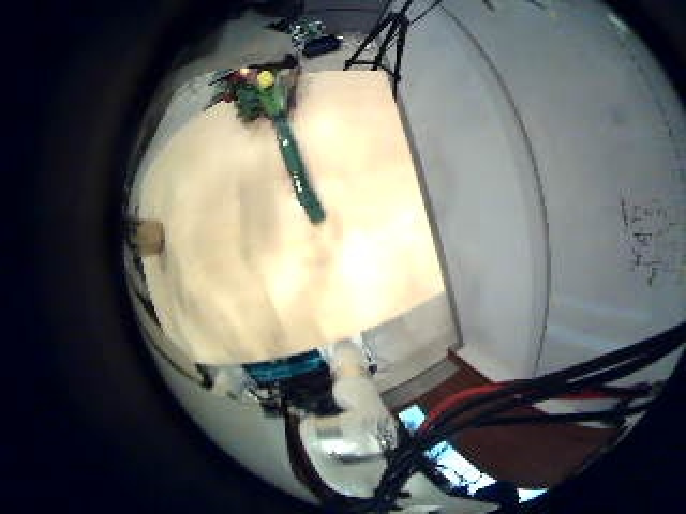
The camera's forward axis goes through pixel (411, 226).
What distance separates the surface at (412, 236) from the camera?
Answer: about 45.1 centimeters
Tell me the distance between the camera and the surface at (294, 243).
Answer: about 31.7 centimeters
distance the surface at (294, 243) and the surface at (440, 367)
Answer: about 173.4 centimeters
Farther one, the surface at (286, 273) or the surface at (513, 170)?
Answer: the surface at (513, 170)
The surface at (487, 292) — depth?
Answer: about 93.5 centimeters
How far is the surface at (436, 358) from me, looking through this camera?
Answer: about 125.2 centimeters
